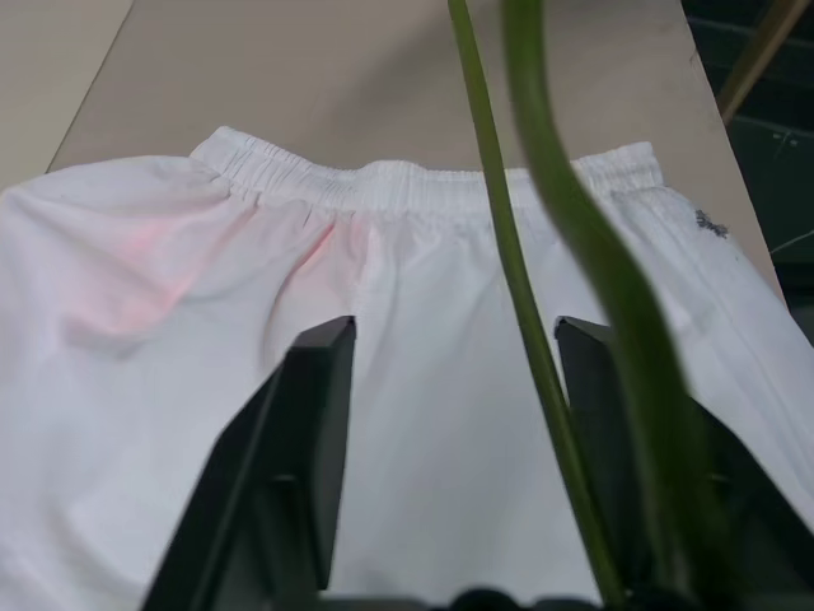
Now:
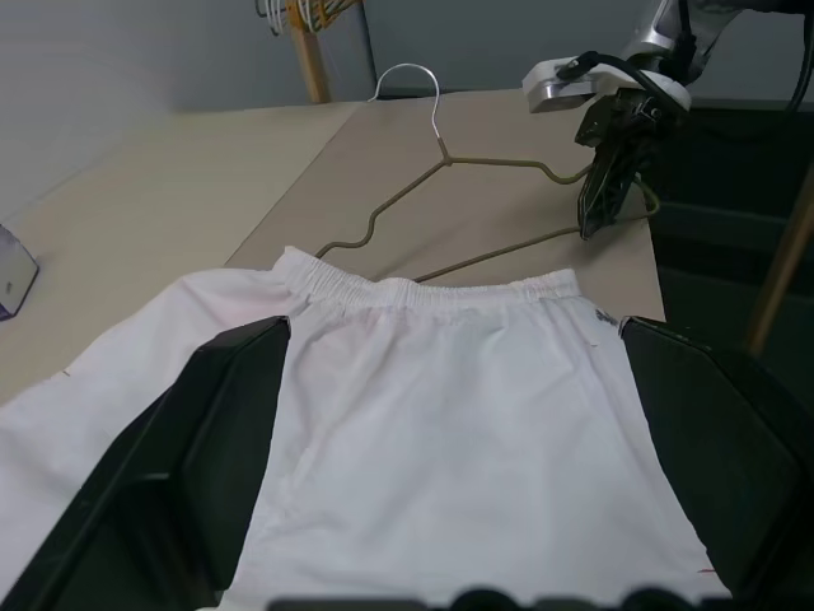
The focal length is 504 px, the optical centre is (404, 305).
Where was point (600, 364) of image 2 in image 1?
[712, 297]
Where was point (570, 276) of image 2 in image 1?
[648, 155]
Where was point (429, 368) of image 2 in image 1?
[465, 316]
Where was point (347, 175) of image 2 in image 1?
out of view
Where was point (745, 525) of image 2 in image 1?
on the gripper
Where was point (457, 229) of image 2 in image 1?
[440, 61]
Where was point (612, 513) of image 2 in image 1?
hidden
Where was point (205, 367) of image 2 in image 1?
on the gripper
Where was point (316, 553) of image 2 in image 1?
out of view
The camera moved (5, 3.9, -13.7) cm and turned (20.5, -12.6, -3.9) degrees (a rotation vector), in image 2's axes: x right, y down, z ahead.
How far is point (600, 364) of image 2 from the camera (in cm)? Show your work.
Same point in image 1: (712, 297)
Lens distortion: small
Corrected for the turn = (712, 297) rotated by (-20.5, 12.6, 3.9) degrees = (919, 535)
Shift in x = 919 - 600 = 319 px
Pixels from centre = 919 - 404 = 515 px
Depth = (focal length * move right - pixels from centre * move ahead) / shift = (504 * 5 - 515 * (-13.7)) / 319 = (2520 - (-7055.5)) / 319 = 9575.5 / 319 = 30.0 cm
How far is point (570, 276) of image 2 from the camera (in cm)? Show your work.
Same point in image 1: (648, 155)
Lens distortion: small
Corrected for the turn = (648, 155) rotated by (-20.5, 12.6, 3.9) degrees = (796, 355)
Shift in x = 796 - 570 = 226 px
Pixels from centre = 796 - 404 = 392 px
Depth = (focal length * move right - pixels from centre * move ahead) / shift = (504 * 5 - 392 * (-13.7)) / 226 = (2520 - (-5370.4)) / 226 = 7890.4 / 226 = 34.9 cm
